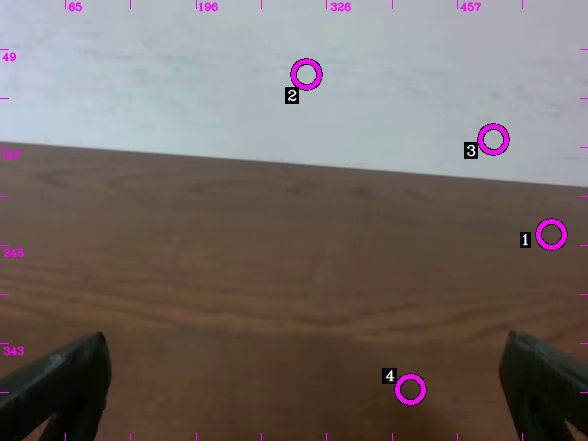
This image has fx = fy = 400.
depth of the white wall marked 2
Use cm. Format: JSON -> {"answer_cm": 55.3}
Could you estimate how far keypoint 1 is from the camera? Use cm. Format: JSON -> {"answer_cm": 49.1}
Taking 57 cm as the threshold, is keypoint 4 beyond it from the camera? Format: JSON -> {"answer": false}
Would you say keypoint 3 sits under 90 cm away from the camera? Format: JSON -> {"answer": true}
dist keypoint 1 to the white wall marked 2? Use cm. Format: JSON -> {"answer_cm": 38.3}
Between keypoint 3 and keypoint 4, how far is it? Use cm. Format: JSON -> {"answer_cm": 44.7}
